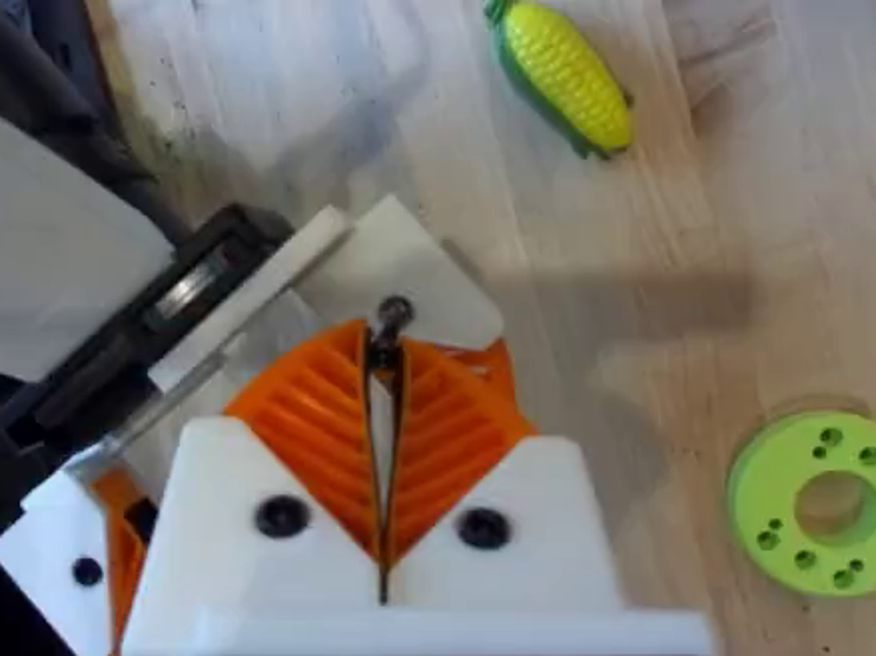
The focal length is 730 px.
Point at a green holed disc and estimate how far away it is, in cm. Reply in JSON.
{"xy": [845, 557], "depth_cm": 35.1}
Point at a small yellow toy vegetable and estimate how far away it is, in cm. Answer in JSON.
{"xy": [547, 58], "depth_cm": 34.7}
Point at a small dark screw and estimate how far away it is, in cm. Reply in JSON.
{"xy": [481, 525], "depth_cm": 13.6}
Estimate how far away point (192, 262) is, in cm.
21.1
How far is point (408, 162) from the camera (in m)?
0.392
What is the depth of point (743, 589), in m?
0.379
